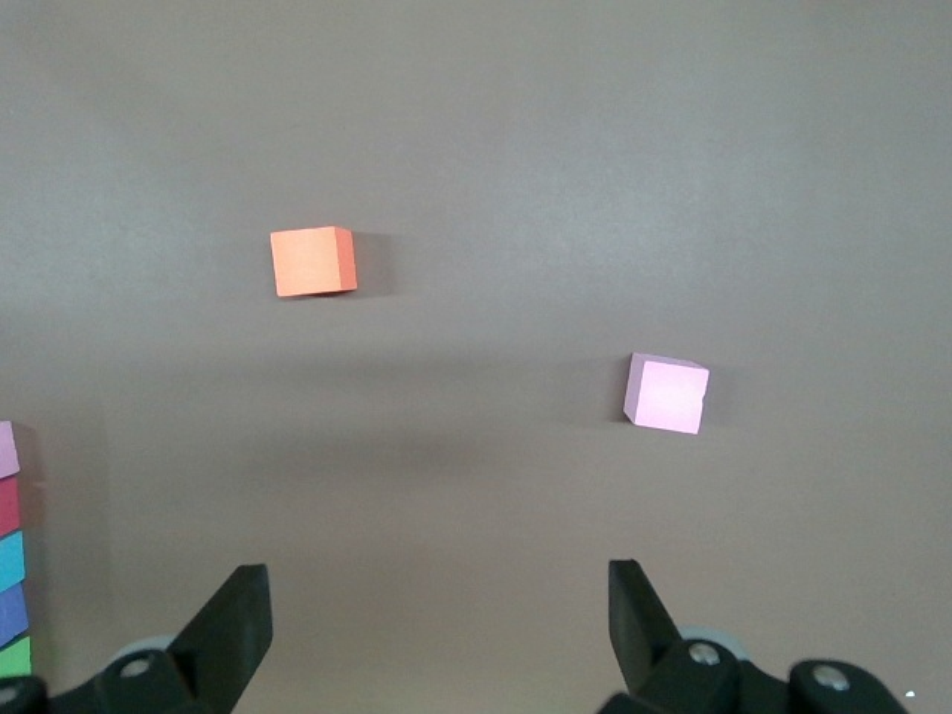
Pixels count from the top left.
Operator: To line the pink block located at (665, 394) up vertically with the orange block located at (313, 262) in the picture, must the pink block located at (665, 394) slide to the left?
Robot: yes
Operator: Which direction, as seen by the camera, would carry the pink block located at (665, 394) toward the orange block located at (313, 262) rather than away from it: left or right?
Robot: left
